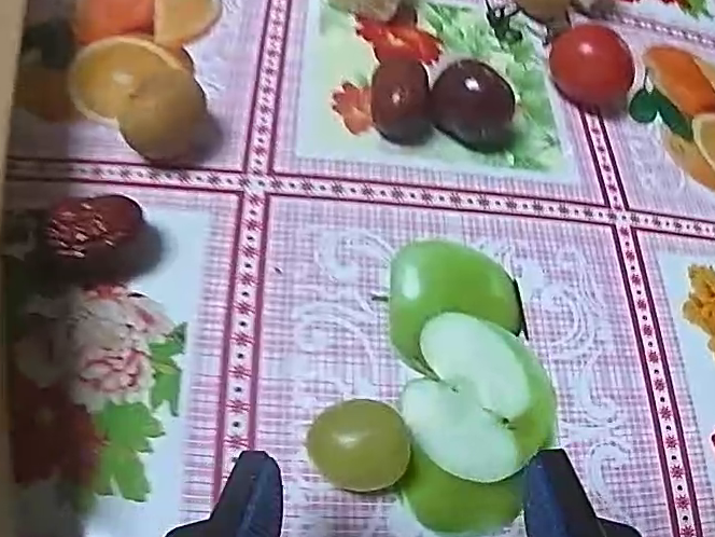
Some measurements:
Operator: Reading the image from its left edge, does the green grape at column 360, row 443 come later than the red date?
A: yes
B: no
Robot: A
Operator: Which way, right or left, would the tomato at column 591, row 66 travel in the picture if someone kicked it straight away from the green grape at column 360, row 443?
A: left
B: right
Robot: B
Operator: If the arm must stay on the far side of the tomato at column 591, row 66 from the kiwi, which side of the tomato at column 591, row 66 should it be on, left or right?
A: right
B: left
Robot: A
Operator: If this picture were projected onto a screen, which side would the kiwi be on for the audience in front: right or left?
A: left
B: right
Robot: A
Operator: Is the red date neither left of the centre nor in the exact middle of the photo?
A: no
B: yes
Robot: A
